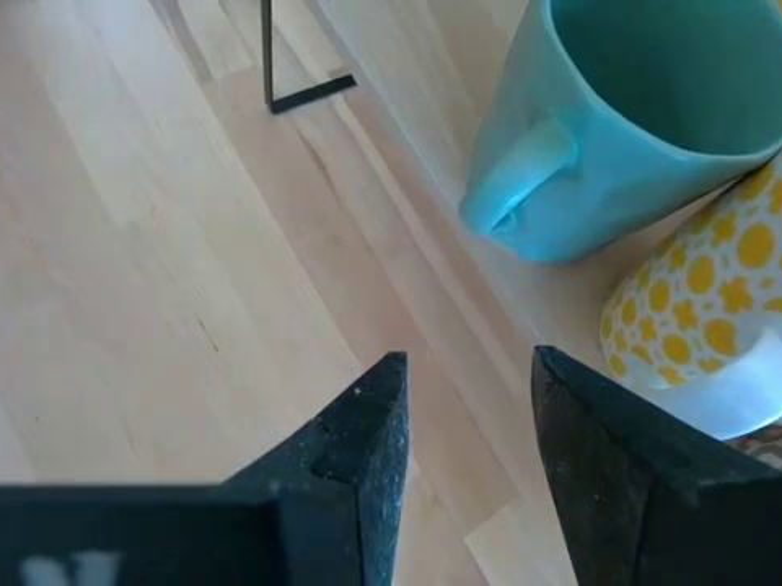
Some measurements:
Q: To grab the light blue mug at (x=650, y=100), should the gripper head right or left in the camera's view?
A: Right
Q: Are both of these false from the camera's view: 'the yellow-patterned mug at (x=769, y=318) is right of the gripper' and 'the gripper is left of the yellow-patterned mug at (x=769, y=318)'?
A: No
